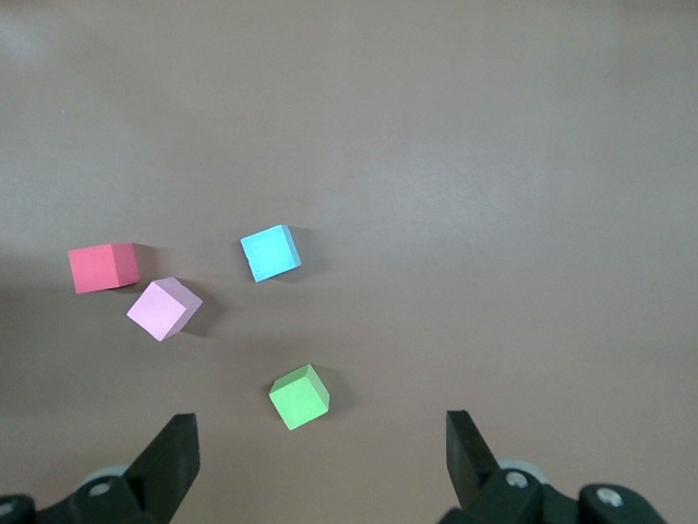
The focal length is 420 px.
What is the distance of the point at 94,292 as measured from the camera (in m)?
0.626

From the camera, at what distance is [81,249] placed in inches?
22.19

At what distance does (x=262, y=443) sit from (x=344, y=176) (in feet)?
1.383

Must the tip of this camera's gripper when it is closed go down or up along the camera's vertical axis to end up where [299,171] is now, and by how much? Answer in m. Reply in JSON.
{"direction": "up", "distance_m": 0.193}

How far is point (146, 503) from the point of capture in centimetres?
8.9

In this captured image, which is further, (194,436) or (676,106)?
(676,106)

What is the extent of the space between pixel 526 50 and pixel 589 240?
290mm

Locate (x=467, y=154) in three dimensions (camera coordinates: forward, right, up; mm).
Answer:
(610, 168, 158)

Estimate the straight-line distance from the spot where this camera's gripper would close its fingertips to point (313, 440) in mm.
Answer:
523

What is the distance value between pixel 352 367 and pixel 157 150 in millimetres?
429

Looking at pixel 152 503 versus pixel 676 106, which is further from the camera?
pixel 676 106

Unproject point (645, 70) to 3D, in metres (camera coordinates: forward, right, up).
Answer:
(0.600, 0.421, 0.277)

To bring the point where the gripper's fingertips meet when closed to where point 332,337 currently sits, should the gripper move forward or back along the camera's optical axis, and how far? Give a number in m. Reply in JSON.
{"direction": "forward", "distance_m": 0.466}

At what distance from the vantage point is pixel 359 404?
2.088 feet

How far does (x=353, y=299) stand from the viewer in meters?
0.625

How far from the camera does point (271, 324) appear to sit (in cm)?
62.9

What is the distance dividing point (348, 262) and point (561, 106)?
0.381 meters

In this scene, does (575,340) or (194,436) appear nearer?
(194,436)

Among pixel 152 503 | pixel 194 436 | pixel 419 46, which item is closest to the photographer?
pixel 152 503

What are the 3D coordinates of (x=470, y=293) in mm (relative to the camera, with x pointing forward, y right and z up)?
(624, 176, -43)

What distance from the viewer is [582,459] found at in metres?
0.640

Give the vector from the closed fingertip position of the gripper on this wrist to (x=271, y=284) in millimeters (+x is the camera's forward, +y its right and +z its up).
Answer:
(461, -108, 29)

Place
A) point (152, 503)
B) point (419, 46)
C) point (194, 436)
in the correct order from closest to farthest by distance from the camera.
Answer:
point (152, 503)
point (194, 436)
point (419, 46)

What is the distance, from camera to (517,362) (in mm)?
630

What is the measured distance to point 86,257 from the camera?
22.19 inches

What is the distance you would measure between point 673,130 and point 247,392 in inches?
28.92

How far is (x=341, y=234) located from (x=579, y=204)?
35.1 centimetres
